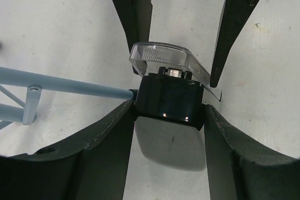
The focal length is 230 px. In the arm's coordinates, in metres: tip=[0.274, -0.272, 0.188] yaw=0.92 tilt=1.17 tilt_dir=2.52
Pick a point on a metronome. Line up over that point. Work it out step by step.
Metronome: pixel (165, 99)
Spot straight below the gripper: (168, 109)
Error right in the image ≈ 0.000 m
Error up in the image ≈ 0.003 m
Image right, in the arm's axes = (cos(yaw), sin(yaw)) = (cos(0.92), sin(0.92)) = (0.606, 0.796)
Image up, in the arm's axes = (-sin(yaw), cos(yaw)) = (-0.796, 0.606)
Move = error right × image right + error up × image up = 0.000 × (0.606, 0.796) + 0.003 × (-0.796, 0.606) = (-0.002, 0.002) m
New position = tip + move = (0.274, -0.272) + (-0.002, 0.002) = (0.272, -0.270) m
Length of the move = √((-0.002)² + 0.002²) = 0.003 m
Lined up before the move (within 0.02 m)? 0.003 < 0.02, so yes
